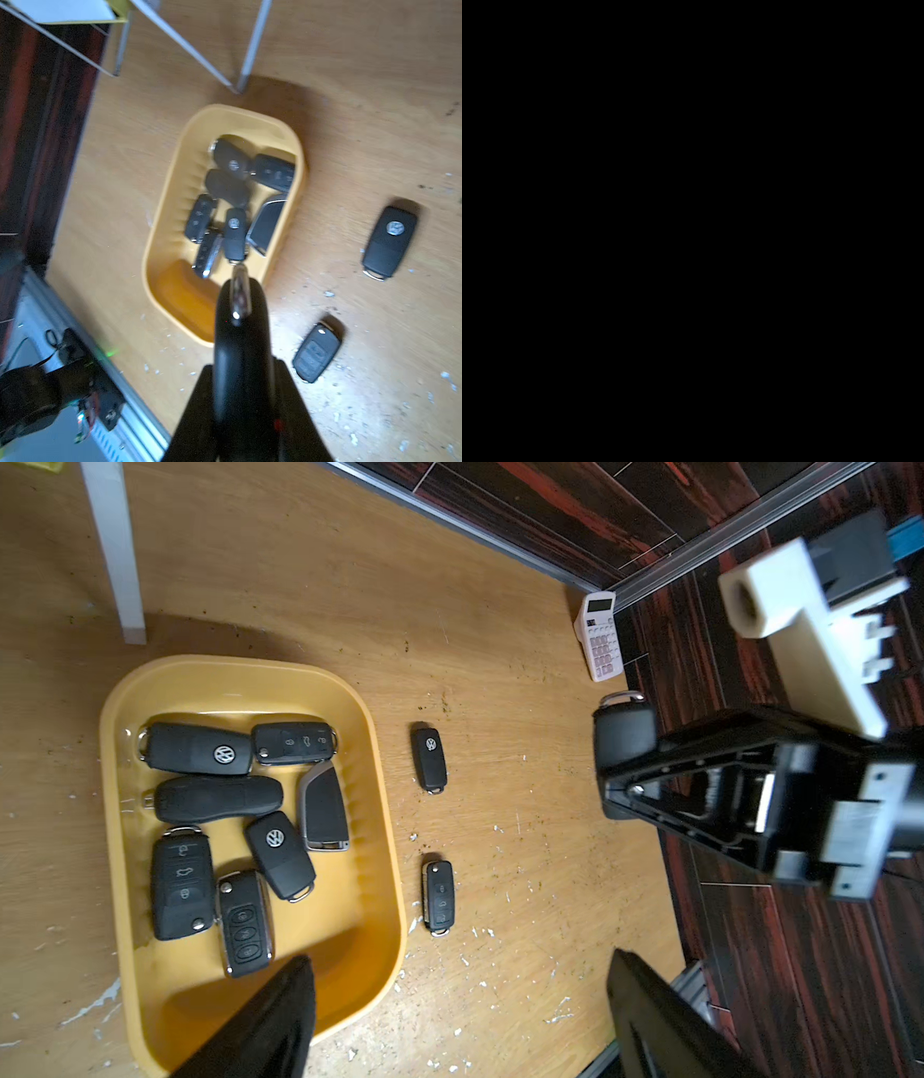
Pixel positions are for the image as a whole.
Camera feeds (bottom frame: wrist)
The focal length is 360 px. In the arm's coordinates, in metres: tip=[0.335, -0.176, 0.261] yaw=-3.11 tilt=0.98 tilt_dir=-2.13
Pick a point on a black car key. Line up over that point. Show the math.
Black car key: pixel (624, 732)
Spot straight below the gripper: (262, 916)
Error right in the picture: about 0.115 m
Error up in the picture: about 0.092 m
Picture right, in the arm's axes = (cos(yaw), sin(yaw)) = (cos(-3.11), sin(-3.11)) = (-1.000, -0.032)
Picture up, in the arm's axes = (-sin(yaw), cos(yaw)) = (0.032, -1.000)
Move = error right * picture right + error up * picture up = 0.115 * (-1.000, -0.032) + 0.092 * (0.032, -1.000) = (-0.112, -0.096) m
Goal = tip + move = (0.335, -0.176) + (-0.112, -0.096) = (0.223, -0.272) m
Distance to move = sqrt((-0.112)^2 + (-0.096)^2) = 0.148 m
Lined up before moving (within 0.02 m)? 0.148 >= 0.02, so no
